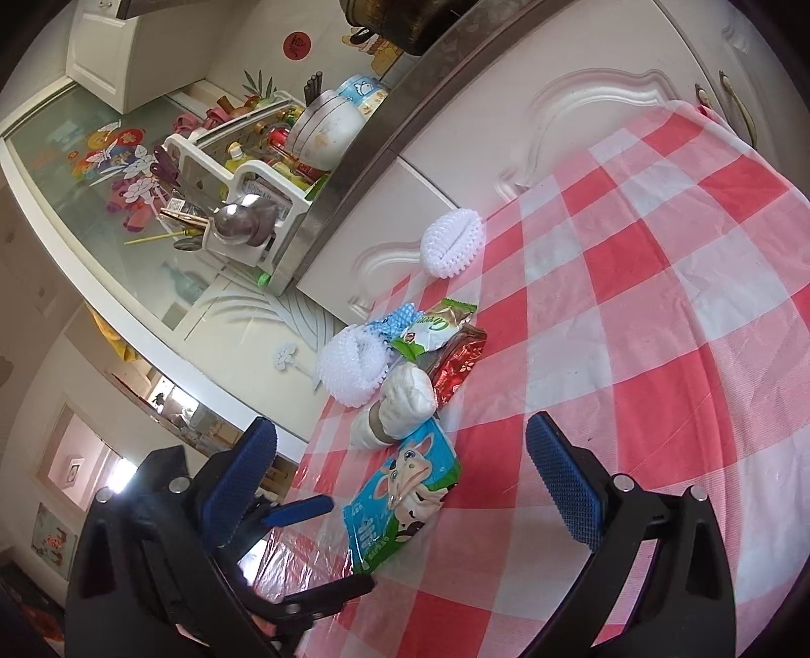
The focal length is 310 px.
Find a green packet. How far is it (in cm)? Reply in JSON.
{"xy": [443, 321], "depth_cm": 27.2}
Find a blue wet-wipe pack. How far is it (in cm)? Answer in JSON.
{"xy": [409, 487], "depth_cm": 17.1}
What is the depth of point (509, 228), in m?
0.320
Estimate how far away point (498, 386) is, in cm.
19.8
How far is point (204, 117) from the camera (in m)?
0.476
